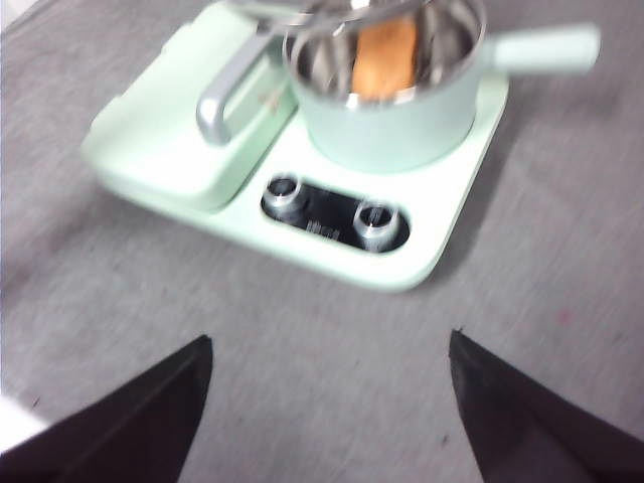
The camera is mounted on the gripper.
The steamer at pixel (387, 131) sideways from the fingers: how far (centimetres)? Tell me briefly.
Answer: 4.3 cm to the right or so.
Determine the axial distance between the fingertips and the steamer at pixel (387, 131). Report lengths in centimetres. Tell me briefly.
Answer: 24.3 cm forward.
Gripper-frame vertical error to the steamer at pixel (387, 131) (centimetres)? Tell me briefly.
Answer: The gripper should go 2.5 cm up.
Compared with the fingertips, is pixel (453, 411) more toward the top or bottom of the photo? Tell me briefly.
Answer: Pixel (453, 411) is closer to the bottom edge than the fingertips.
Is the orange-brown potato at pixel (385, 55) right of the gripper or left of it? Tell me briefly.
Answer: For the orange-brown potato at pixel (385, 55), it's right.
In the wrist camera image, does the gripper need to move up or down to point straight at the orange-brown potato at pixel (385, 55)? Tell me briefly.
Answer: Up, in its own frame.
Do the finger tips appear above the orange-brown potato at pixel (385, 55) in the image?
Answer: No.
